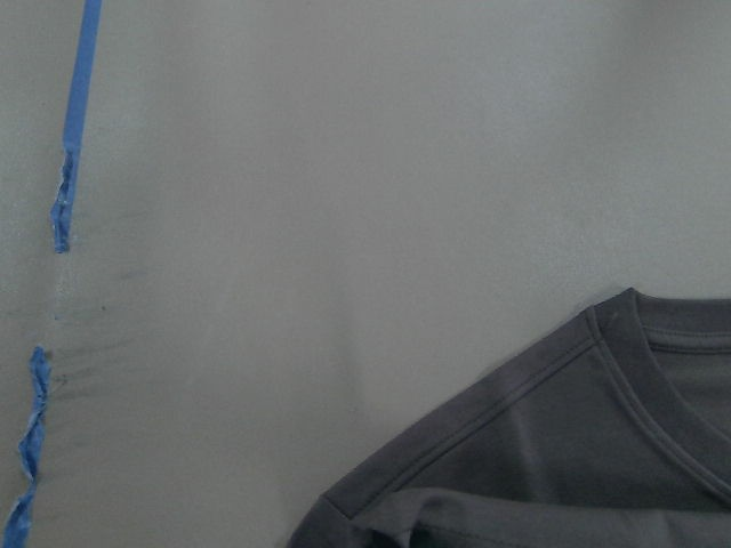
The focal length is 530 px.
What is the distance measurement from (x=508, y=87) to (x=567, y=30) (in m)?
0.052

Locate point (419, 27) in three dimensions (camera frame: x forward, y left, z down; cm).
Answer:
(29.2, -2.9, -13.7)

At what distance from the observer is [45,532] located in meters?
0.209

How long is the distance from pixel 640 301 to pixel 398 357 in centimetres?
11.1

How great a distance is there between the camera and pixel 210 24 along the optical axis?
0.293 meters

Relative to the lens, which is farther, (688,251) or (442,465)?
(688,251)

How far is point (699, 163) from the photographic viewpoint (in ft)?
0.857

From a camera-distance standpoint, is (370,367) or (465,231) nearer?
(370,367)

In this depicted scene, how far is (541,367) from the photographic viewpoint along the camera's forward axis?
0.750 feet

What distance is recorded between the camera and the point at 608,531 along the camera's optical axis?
20.6cm

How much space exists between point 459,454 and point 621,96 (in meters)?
0.200

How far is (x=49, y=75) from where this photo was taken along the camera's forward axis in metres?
0.283

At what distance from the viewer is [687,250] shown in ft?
0.808

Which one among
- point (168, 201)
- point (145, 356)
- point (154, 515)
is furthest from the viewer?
point (168, 201)

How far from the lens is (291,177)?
0.857 ft

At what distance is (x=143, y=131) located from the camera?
0.271 m

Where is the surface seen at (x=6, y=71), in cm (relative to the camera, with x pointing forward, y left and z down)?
(28.5, 19.4, -11.1)

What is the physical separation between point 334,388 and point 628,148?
0.187 m

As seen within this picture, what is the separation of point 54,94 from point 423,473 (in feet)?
0.870

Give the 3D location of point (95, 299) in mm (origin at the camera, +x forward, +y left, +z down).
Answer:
(241, 123, 10)

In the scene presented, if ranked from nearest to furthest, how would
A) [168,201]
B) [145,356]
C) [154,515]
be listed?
[154,515]
[145,356]
[168,201]
